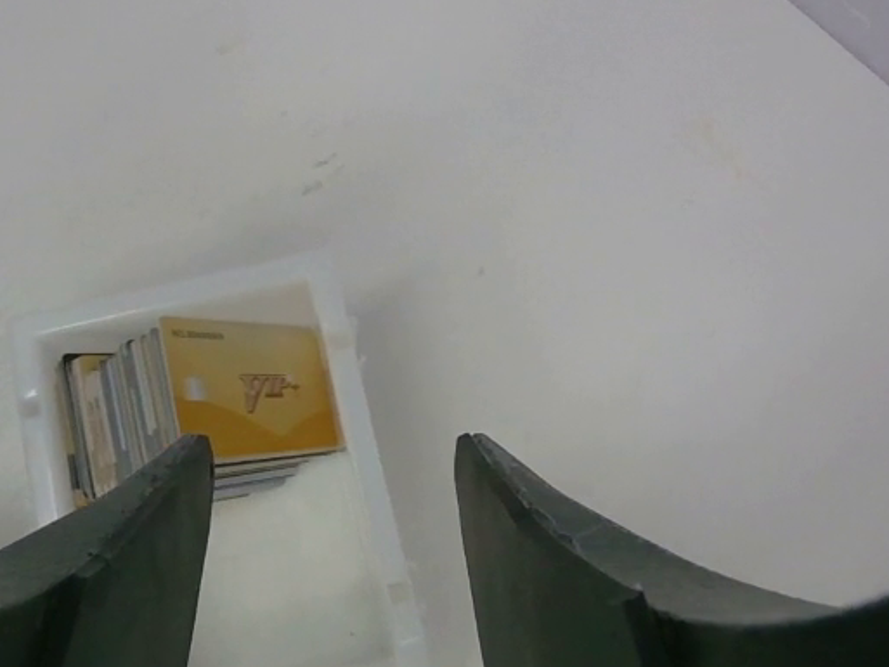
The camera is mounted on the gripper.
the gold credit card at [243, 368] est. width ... 5 centimeters
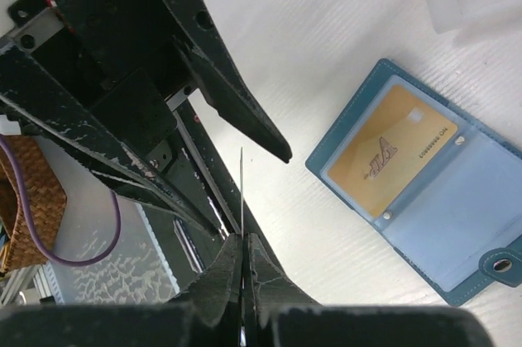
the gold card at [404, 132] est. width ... 5 centimeters
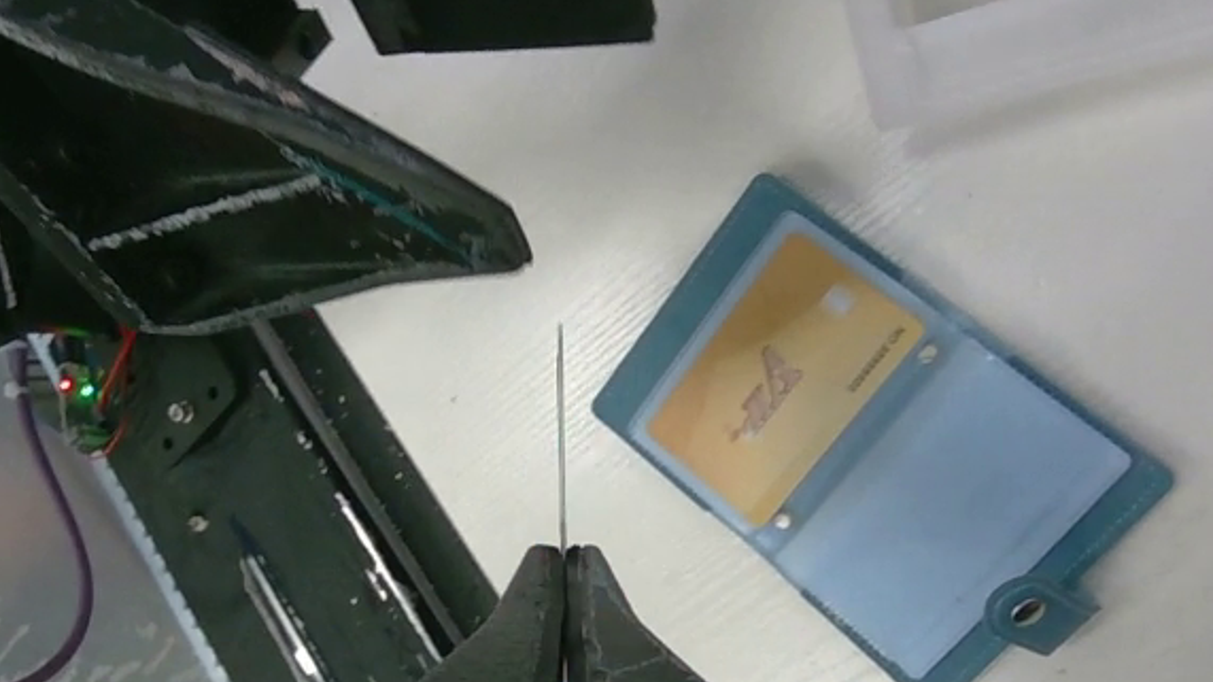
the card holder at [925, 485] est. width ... 10 centimeters
